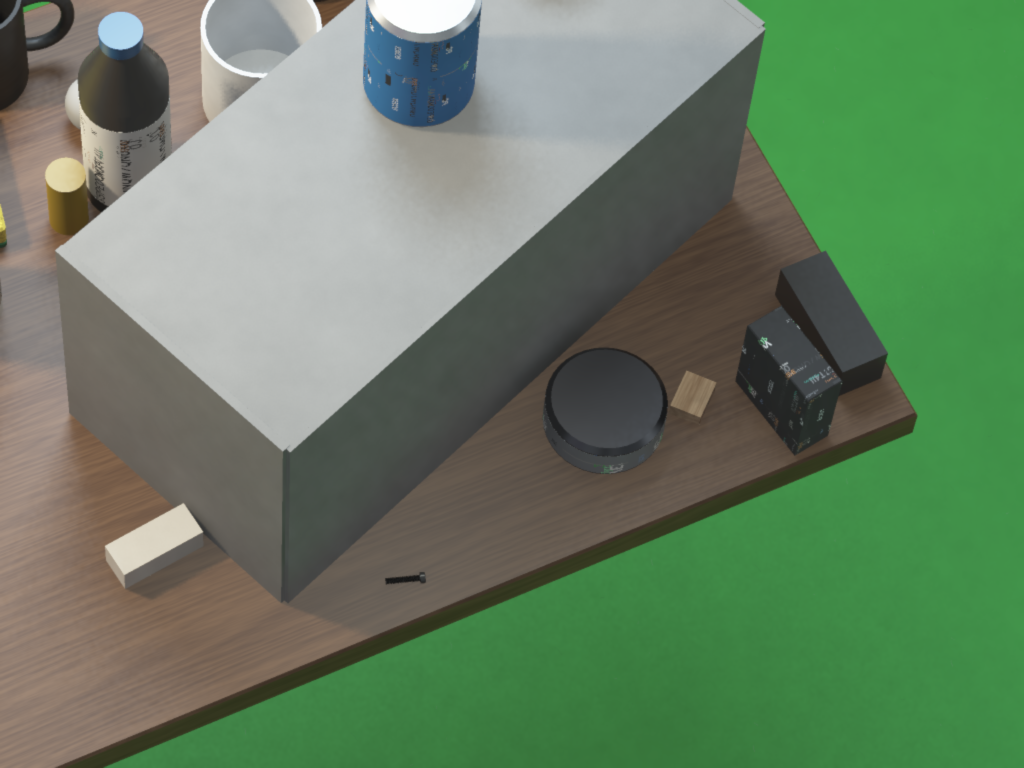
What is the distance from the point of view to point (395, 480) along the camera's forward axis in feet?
9.005

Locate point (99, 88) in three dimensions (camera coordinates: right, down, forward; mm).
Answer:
(-279, -200, 2748)

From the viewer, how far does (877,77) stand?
4.013m

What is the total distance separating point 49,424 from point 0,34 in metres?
0.277

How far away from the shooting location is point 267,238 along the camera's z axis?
2619 mm

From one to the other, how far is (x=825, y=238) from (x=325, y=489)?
4.465ft

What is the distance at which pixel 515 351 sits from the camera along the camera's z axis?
2761 millimetres

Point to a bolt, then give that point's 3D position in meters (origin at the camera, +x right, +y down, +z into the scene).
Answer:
(407, 579), at (-0.071, 0.132, 2.748)

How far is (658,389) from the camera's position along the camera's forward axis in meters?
2.796

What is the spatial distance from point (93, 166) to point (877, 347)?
56.1cm

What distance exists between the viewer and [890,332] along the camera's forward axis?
3.875 metres

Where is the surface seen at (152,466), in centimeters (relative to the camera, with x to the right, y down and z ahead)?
(-24.4, 5.6, 274.8)

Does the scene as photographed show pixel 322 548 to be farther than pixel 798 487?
No

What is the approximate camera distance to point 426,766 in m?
3.635

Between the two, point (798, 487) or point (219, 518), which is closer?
point (219, 518)

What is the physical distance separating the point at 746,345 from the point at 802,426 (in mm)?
68

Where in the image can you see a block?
[692,397]

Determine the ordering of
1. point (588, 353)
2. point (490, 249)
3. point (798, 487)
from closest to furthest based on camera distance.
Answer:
point (490, 249), point (588, 353), point (798, 487)

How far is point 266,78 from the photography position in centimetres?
267.7
